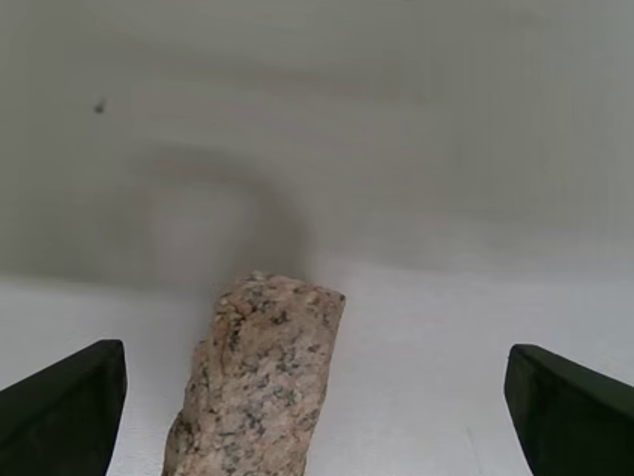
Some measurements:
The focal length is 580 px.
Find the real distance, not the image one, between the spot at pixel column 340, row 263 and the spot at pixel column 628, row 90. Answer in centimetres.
approx 7.6 cm
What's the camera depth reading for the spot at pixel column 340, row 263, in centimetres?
About 13.4 cm from the camera.
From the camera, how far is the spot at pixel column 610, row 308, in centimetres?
The depth is 14.5 cm.
